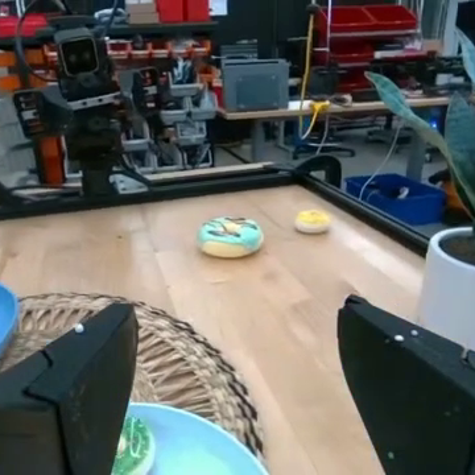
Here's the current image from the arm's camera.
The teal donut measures 0.079m across.
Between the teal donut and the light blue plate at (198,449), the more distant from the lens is the teal donut.
